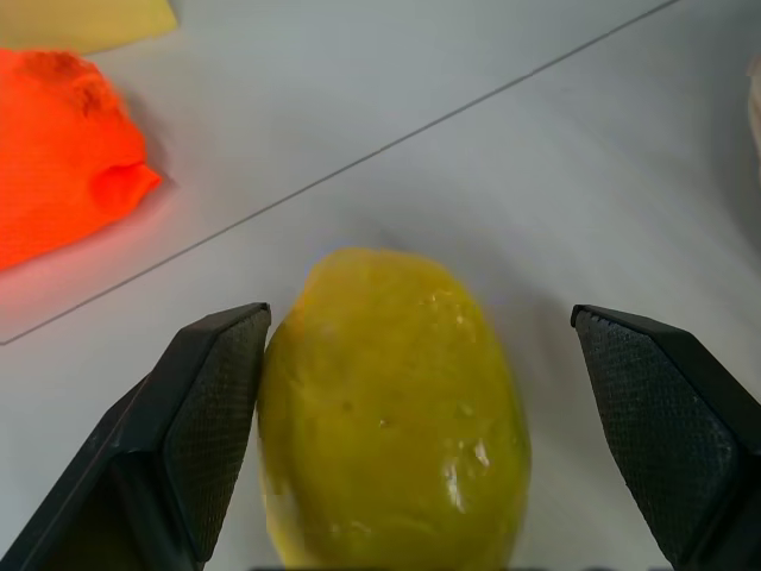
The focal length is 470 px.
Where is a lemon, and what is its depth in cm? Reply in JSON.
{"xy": [395, 451], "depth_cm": 6.9}
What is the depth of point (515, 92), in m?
0.181
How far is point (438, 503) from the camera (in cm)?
6.6
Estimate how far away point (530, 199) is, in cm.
15.1
